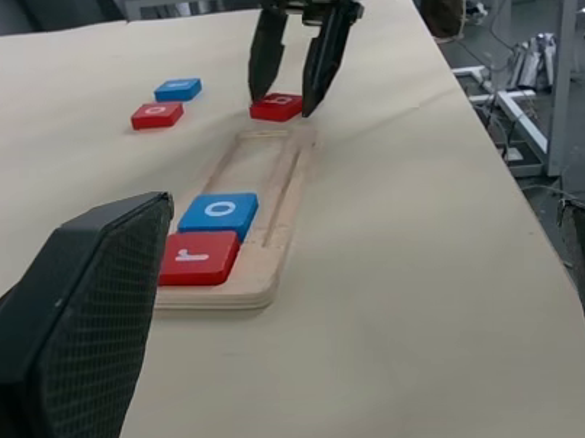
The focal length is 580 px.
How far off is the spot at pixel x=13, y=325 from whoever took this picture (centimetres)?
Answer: around 6.3 cm
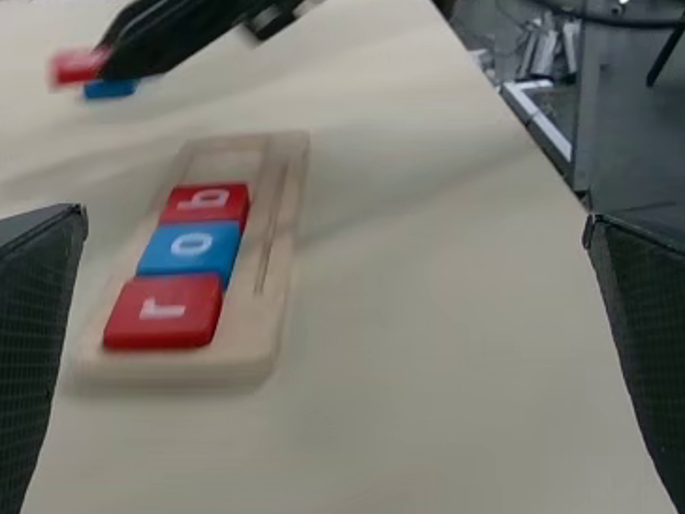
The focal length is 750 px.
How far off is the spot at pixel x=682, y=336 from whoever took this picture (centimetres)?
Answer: around 8.3 cm
